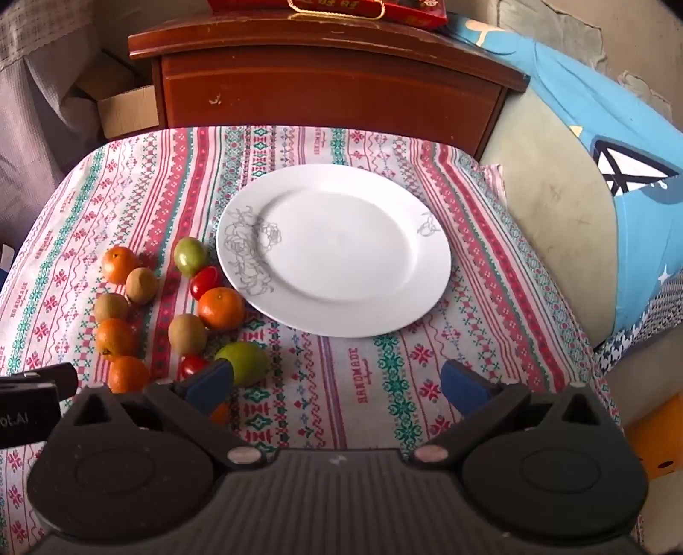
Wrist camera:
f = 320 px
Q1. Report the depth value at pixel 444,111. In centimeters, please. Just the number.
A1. 36

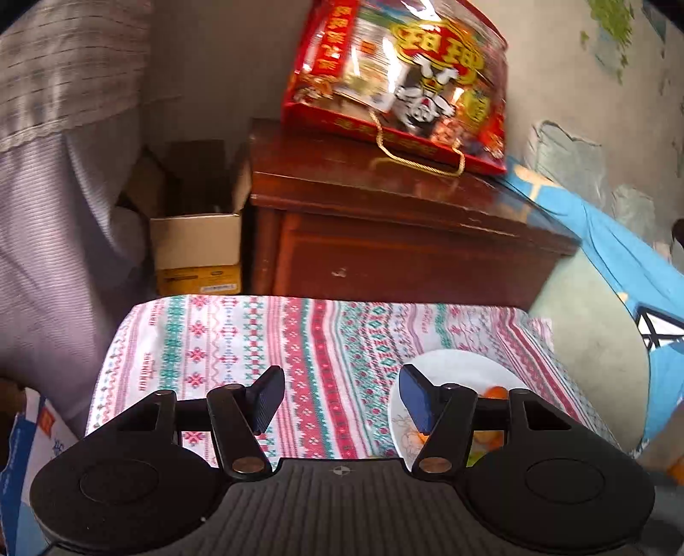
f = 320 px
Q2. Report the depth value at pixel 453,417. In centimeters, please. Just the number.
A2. 8

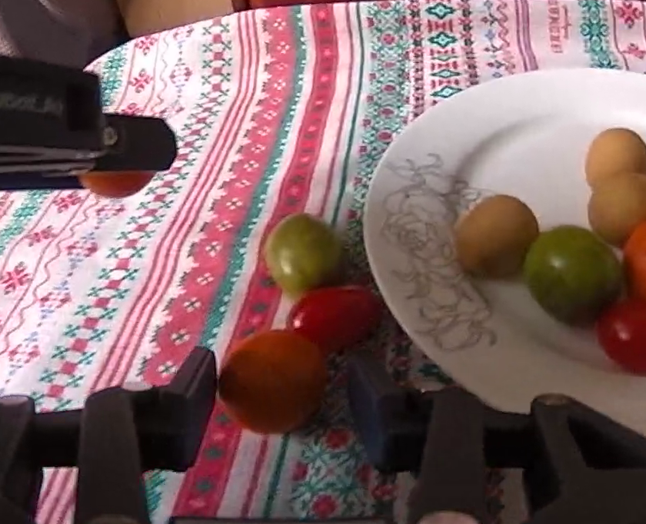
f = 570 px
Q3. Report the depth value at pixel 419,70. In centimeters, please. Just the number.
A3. 31

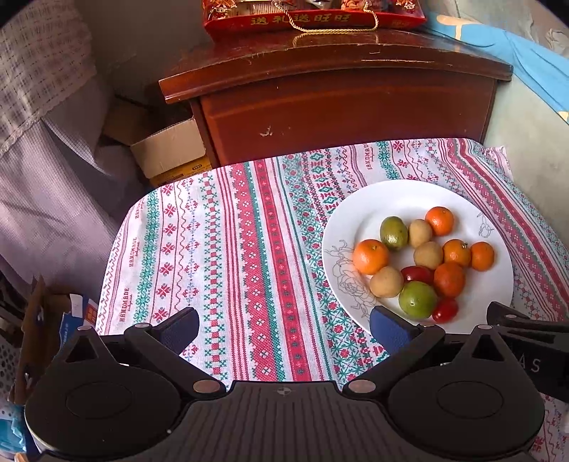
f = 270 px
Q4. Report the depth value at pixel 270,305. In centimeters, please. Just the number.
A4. 23

